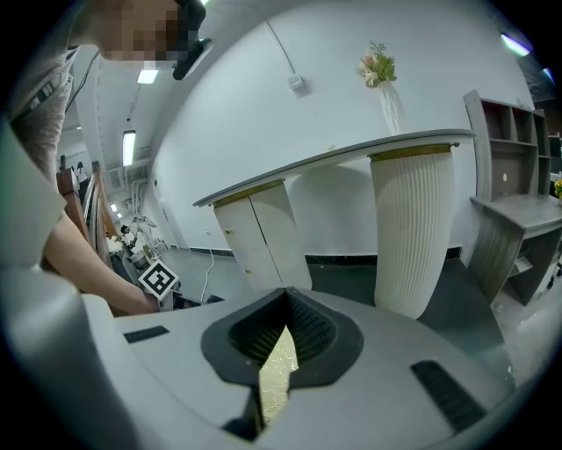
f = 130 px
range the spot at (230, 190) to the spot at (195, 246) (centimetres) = 252.8
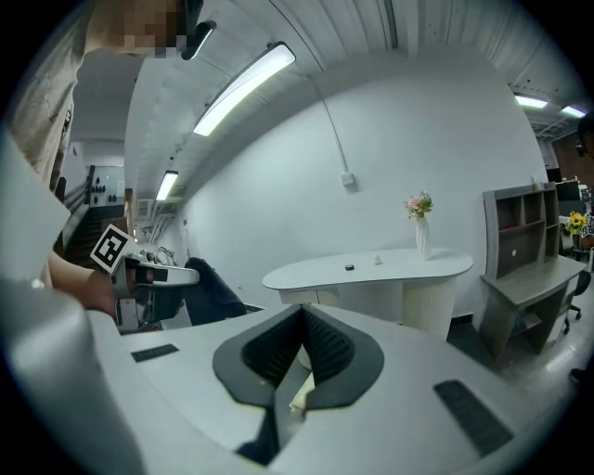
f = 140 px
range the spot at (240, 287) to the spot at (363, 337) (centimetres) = 222.3
